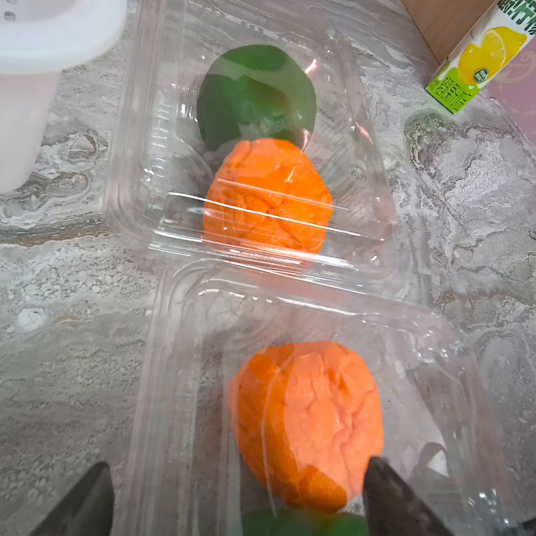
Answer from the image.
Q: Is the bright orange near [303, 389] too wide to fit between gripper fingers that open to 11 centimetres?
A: No
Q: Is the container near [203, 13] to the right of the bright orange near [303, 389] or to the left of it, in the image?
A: Left
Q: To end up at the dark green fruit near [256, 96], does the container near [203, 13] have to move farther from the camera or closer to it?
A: Closer
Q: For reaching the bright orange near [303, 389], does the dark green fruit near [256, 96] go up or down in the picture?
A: Down
